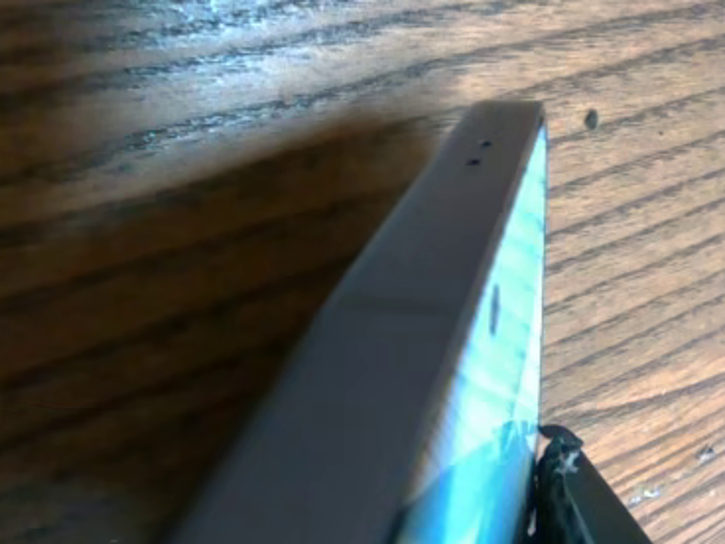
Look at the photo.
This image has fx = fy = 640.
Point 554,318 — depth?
approximately 10.8 cm

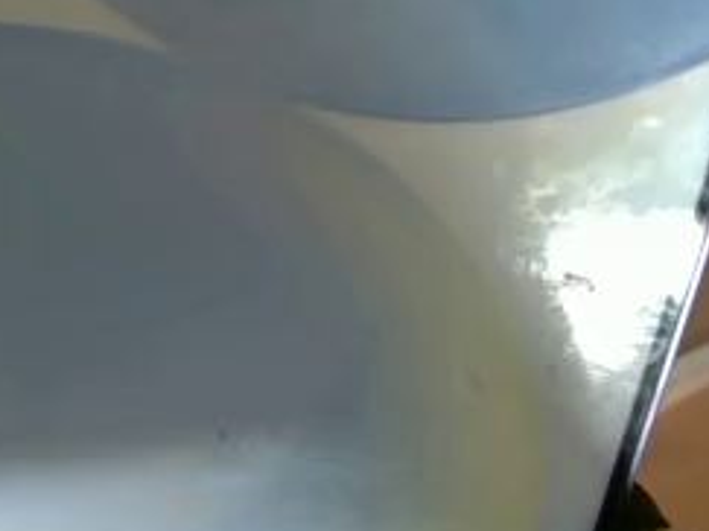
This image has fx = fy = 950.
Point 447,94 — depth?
approximately 6.8 cm

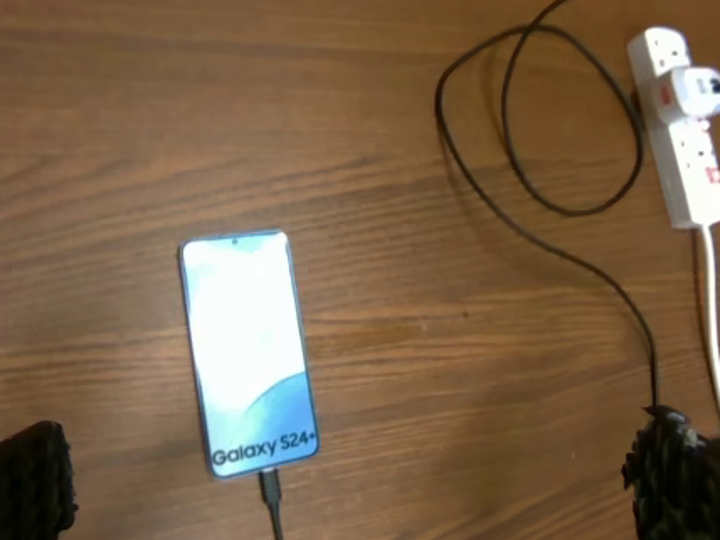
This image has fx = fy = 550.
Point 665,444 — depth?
approximately 9.0 cm

